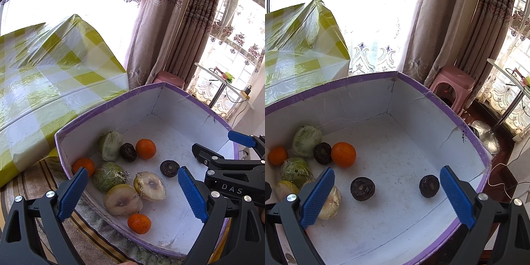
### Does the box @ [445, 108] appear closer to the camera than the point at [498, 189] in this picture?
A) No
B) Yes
B) Yes

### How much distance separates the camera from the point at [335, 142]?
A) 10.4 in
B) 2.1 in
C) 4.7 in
A) 10.4 in

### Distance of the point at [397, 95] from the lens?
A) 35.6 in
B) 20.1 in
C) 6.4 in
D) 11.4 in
D) 11.4 in

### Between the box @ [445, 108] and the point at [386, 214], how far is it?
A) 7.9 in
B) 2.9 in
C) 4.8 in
A) 7.9 in

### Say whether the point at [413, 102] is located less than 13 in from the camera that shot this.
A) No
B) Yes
B) Yes

